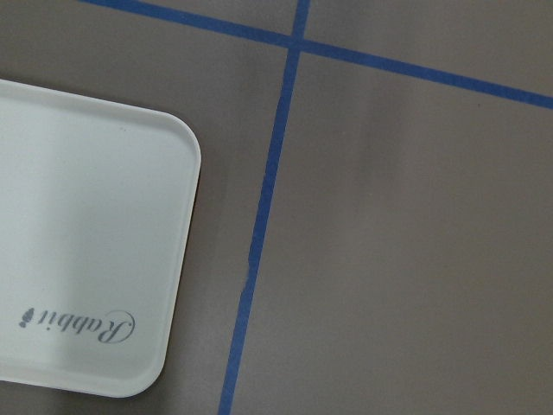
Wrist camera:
Need depth of pixel [251, 248] from the camera. Round it. ~0.33m
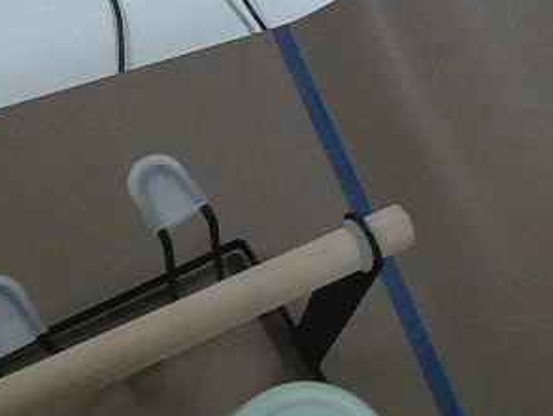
Need depth of pixel [217, 214] from the camera. Round it. ~0.46m
